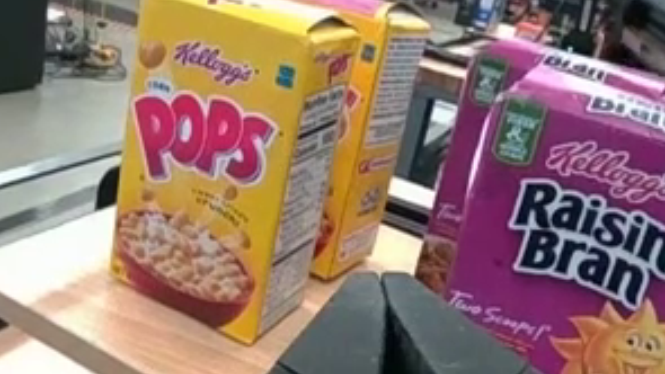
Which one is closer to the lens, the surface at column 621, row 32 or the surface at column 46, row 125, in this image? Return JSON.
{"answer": "surface at column 621, row 32"}
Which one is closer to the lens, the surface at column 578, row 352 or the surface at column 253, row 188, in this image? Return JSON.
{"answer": "surface at column 578, row 352"}
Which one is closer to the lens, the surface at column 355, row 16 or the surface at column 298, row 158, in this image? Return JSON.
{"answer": "surface at column 298, row 158"}
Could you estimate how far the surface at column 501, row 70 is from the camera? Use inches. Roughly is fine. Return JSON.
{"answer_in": 11}
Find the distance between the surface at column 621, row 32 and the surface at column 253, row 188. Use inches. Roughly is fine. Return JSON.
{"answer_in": 9}
